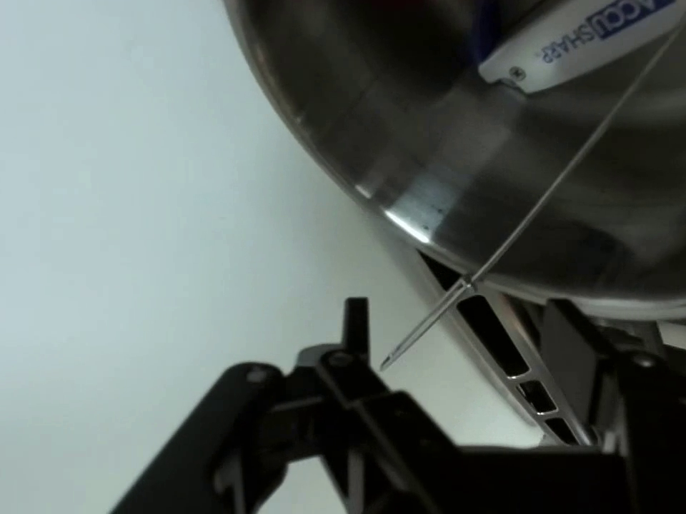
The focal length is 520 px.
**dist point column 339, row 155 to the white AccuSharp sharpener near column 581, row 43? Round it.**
10 centimeters

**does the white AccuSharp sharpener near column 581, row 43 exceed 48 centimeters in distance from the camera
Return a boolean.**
False

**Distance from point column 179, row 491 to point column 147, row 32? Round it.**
31 centimeters

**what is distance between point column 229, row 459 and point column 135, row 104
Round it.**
29 centimeters

